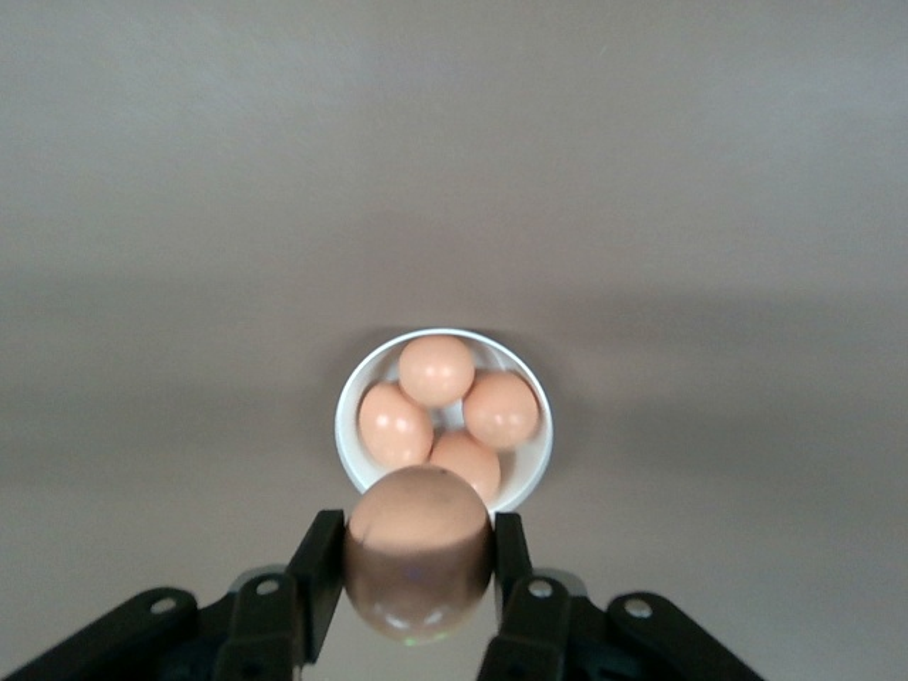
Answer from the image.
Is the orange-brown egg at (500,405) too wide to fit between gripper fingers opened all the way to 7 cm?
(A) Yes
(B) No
B
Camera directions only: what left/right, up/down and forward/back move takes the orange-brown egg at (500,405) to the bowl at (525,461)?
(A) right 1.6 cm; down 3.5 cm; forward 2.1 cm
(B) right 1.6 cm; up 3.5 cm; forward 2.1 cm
A
